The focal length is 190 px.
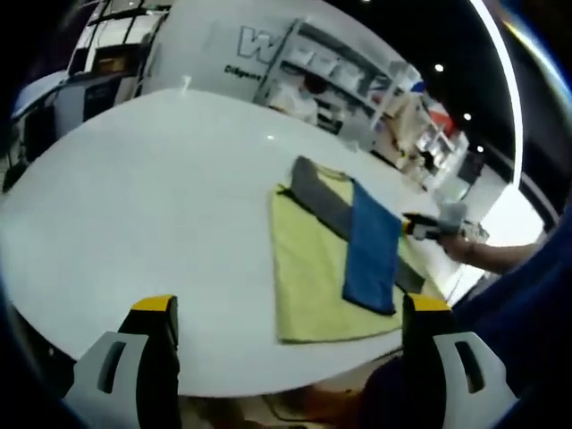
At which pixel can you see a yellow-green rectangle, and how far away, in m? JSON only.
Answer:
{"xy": [308, 286], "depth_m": 0.199}

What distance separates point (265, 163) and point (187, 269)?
0.293m

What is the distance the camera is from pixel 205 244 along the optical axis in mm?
186

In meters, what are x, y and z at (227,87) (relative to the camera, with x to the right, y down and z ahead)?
(-0.875, -1.770, 2.099)

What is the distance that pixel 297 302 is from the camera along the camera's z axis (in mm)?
177

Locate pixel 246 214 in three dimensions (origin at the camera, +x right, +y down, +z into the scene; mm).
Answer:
(-59, -1, 251)

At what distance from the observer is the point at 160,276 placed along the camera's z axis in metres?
0.135

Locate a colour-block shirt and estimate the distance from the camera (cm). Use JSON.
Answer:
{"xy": [368, 246], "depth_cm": 31.0}

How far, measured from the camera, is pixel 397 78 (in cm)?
187.4

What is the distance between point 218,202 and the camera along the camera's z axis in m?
0.244

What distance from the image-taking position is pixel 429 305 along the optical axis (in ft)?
0.257

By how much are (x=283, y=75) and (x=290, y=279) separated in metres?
2.785

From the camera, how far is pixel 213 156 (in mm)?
327

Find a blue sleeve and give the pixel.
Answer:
(519, 313)

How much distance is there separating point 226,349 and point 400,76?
10.502 ft

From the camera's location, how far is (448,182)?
354.6 cm

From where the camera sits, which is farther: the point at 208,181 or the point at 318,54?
the point at 318,54

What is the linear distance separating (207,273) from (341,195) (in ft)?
1.121

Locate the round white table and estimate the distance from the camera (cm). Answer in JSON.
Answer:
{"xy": [143, 197], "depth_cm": 18.7}

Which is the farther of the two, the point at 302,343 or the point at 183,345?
the point at 302,343

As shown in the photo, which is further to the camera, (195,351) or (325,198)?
(325,198)
